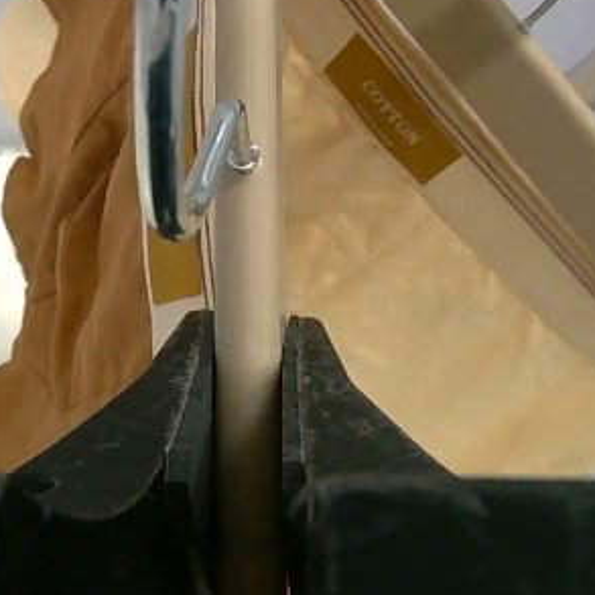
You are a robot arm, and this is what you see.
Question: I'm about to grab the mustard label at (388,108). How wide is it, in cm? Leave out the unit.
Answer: 2.0

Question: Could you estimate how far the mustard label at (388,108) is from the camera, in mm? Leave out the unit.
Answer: 270

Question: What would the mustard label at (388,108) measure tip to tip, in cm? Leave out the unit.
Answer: 5.3

